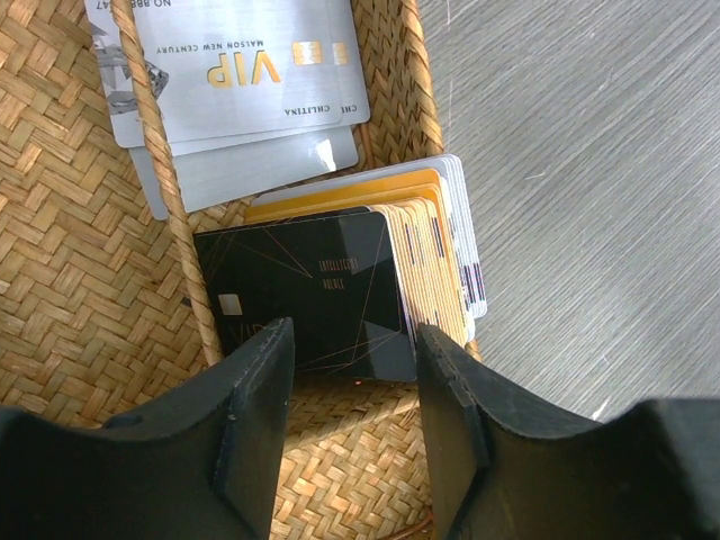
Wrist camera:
### If you stretched a string from point x=501, y=270 straight to the black card seen at x=306, y=293, how long would it be in millimetres? A rough figure will do.
Roughly 120 millimetres.

### Estimate, in the real 3D scene, the distance from point x=338, y=296 to point x=314, y=68. (Unit: millimetres) A rough figure will do.
Roughly 96 millimetres.

### How far would I have to move to get from point x=396, y=422 to point x=312, y=213 in a straight line in millimetres? A rough figure will do.
Roughly 117 millimetres.

### Which has the larger distance to the camera, point x=501, y=270 or point x=338, y=296?
Point x=501, y=270.

